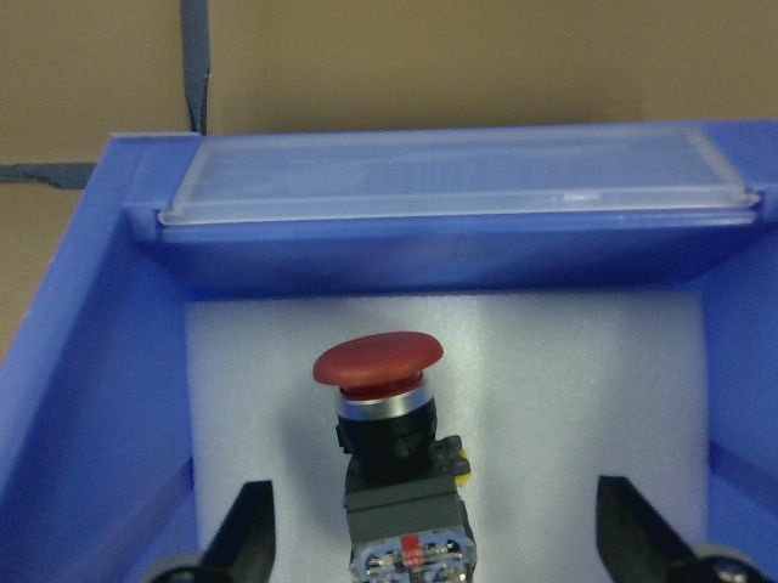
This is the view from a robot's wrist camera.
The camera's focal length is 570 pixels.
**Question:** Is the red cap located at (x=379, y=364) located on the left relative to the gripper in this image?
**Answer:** Yes

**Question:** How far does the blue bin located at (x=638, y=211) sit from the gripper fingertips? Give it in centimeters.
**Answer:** 9.6 centimeters

